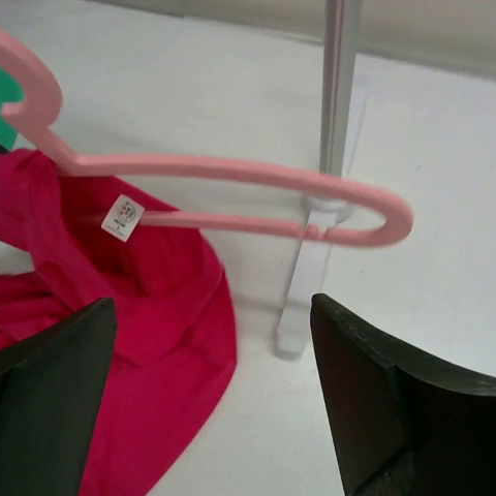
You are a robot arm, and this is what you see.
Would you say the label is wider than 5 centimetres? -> no
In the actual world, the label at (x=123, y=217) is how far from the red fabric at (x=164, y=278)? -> ~10.7 centimetres
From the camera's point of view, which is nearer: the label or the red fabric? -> the label
